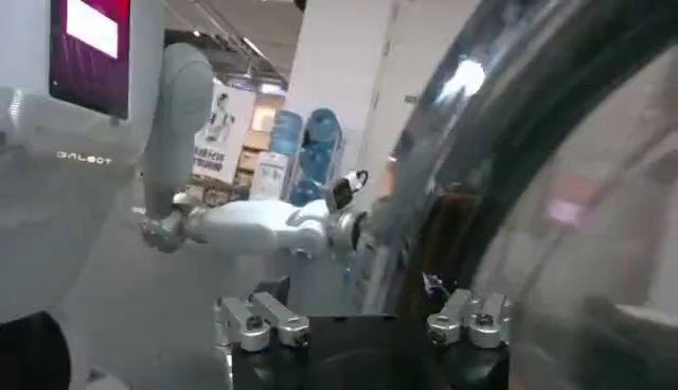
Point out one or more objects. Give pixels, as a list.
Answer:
- dryer door [466, 159]

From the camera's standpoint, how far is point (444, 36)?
12.298ft

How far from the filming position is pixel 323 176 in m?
3.866
